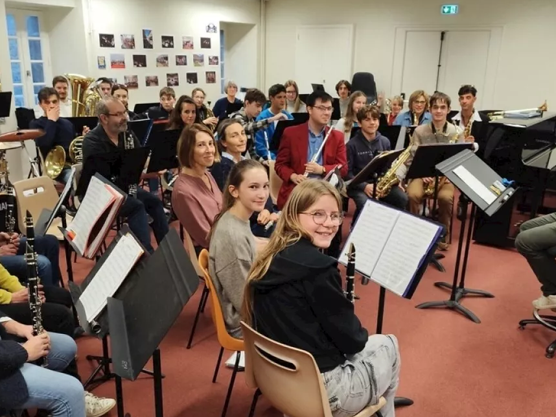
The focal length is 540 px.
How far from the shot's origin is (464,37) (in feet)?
33.9

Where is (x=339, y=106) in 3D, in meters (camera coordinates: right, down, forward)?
(1.01, -1.67, 9.00)

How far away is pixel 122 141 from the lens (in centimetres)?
484

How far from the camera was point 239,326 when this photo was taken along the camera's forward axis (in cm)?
268

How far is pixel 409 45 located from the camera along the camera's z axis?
11.0 m

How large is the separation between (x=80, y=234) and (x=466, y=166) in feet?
8.36

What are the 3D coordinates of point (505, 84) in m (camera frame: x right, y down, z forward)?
(4.16, -2.25, 10.00)

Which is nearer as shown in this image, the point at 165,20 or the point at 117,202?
the point at 117,202

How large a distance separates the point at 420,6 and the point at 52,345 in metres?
10.1

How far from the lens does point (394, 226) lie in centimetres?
262

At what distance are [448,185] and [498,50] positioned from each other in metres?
5.51

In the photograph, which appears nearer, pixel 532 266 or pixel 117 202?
pixel 117 202

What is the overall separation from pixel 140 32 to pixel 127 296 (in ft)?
30.1

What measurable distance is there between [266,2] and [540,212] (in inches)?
332

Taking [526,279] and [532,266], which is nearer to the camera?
[532,266]

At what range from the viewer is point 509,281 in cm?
476

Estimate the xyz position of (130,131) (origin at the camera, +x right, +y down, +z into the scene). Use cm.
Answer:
(-136, -70, 508)

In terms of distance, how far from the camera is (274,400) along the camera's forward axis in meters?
2.07

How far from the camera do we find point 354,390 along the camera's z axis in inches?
79.8

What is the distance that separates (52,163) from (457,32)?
7827 millimetres

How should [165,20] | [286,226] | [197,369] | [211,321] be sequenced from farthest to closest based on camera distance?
[165,20] → [211,321] → [197,369] → [286,226]

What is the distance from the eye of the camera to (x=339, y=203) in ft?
7.53

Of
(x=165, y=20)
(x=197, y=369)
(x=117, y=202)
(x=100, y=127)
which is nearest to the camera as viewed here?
(x=117, y=202)
